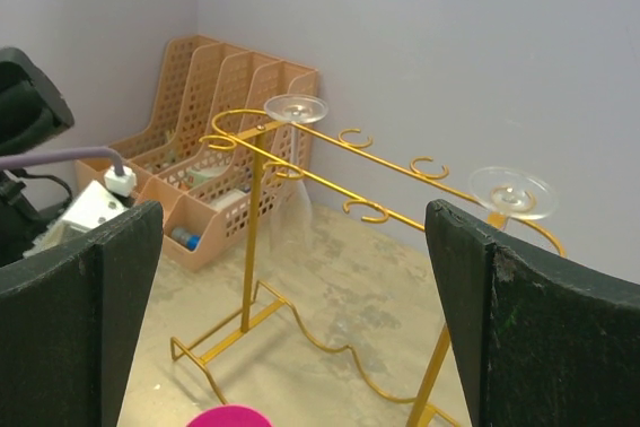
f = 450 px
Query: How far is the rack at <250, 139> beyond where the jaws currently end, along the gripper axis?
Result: Approx. 21.6 centimeters.
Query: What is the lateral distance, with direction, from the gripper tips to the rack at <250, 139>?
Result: Left by 4.5 centimeters.
